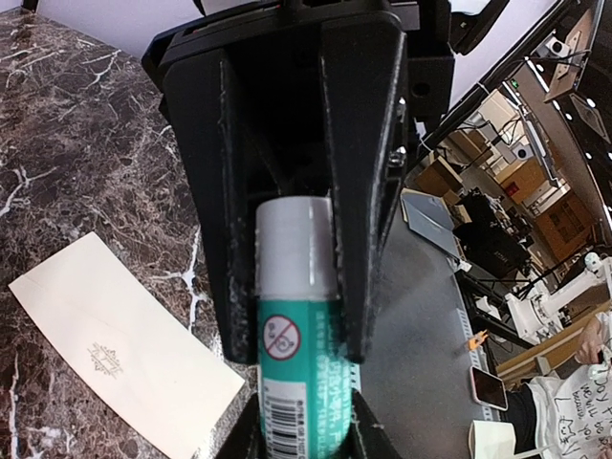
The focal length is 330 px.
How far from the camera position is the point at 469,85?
0.636m

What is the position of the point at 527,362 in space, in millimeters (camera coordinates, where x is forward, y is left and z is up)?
(1742, -1569, -903)

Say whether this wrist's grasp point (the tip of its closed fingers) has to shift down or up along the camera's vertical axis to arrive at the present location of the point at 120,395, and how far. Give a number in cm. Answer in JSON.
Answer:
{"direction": "down", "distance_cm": 8.3}

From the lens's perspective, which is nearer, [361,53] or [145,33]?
[361,53]

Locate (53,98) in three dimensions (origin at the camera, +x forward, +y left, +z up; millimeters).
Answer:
(355, 353, 191)

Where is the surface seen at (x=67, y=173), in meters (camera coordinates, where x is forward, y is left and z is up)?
(0.312, 0.267, 0.066)

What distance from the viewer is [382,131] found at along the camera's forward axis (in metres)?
0.065

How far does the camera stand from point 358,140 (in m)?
0.065

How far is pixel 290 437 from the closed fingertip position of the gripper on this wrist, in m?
0.029

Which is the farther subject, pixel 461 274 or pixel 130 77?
pixel 461 274

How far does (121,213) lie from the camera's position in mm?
333

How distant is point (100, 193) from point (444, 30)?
1.207 ft

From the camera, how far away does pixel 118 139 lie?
0.392 meters

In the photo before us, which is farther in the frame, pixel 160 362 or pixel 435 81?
pixel 160 362

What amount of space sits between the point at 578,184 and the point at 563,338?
499.6 cm

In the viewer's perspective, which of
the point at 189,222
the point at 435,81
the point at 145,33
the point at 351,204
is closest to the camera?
the point at 351,204

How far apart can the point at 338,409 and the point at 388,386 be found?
39.7cm

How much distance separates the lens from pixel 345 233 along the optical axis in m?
0.064

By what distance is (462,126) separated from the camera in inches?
26.96

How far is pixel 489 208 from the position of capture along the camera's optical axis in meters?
3.204

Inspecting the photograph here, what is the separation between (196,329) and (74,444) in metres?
0.165

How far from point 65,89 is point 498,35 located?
2.744 ft

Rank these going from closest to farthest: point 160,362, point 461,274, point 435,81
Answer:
point 435,81
point 160,362
point 461,274

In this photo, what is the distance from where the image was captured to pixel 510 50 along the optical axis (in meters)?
0.558

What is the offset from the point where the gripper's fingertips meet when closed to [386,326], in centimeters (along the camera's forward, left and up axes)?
(39.0, -13.5, -9.4)

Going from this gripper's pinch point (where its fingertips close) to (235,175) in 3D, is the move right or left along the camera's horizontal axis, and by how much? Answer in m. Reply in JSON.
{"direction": "left", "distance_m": 0.017}

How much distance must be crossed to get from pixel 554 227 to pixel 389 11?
626.5 centimetres
